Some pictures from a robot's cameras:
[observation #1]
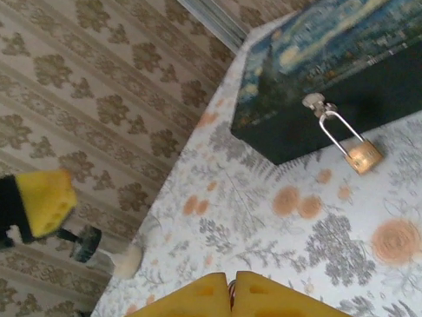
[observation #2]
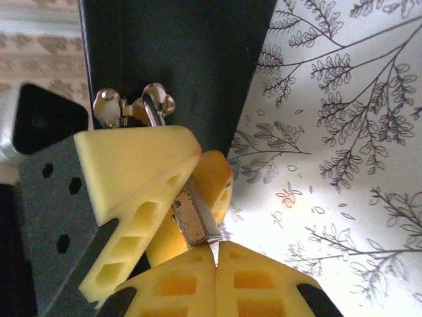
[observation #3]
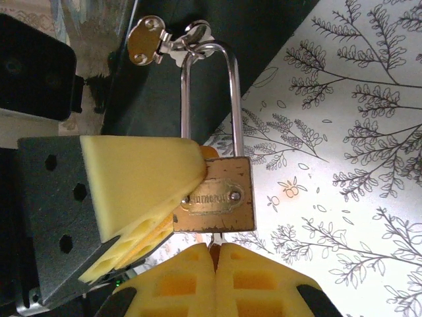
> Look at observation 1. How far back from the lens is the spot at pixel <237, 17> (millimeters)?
about 808 millimeters
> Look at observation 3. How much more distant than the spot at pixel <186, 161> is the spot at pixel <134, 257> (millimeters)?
about 23 millimeters
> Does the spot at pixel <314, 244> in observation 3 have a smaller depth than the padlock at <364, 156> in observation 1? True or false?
true
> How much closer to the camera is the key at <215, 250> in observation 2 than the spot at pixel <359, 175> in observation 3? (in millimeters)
33 millimeters
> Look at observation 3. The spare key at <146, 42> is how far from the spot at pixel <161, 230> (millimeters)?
about 74 millimeters
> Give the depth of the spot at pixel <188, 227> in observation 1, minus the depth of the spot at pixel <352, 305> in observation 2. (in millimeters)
452 millimeters
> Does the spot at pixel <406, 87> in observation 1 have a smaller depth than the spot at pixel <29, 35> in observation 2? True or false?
true
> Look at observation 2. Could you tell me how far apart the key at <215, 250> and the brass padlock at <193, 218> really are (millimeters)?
about 13 millimeters
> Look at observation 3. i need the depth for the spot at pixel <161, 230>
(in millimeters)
about 97 millimeters
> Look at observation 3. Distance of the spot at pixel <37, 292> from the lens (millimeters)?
about 90 millimeters
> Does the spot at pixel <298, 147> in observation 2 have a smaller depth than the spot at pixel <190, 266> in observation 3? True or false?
false
